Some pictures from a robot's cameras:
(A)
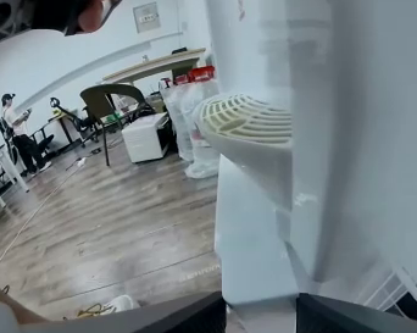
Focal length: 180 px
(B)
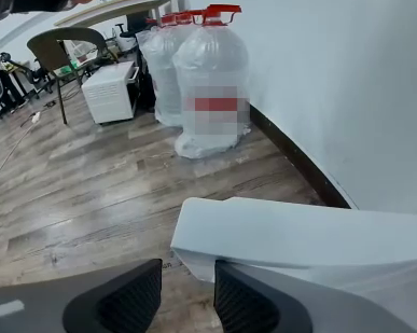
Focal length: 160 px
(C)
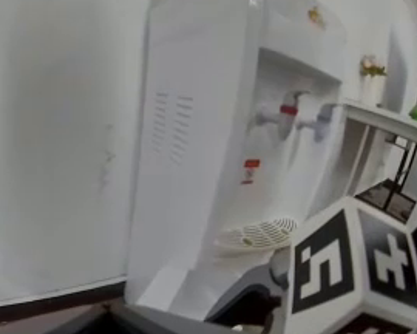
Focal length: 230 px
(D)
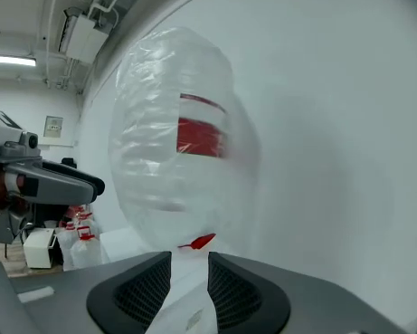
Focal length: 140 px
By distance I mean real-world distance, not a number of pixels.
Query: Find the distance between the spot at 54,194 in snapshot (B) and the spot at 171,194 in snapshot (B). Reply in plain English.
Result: About 0.58 m apart.
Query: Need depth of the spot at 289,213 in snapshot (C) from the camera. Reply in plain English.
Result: Approximately 0.52 m.
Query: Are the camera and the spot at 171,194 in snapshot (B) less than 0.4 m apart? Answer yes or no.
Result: no
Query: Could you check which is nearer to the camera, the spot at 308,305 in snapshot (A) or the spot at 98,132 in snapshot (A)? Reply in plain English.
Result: It's the spot at 308,305 in snapshot (A).
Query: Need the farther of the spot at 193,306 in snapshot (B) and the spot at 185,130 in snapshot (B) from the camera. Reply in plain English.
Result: I think the spot at 185,130 in snapshot (B).
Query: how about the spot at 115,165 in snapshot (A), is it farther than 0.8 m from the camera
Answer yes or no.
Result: yes
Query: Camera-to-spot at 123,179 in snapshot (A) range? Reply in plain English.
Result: About 1.29 m from the camera.
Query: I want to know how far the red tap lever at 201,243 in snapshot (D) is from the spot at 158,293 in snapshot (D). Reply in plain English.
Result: They're about 0.16 m apart.
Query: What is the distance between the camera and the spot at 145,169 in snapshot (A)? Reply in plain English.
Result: Its depth is about 1.32 m.
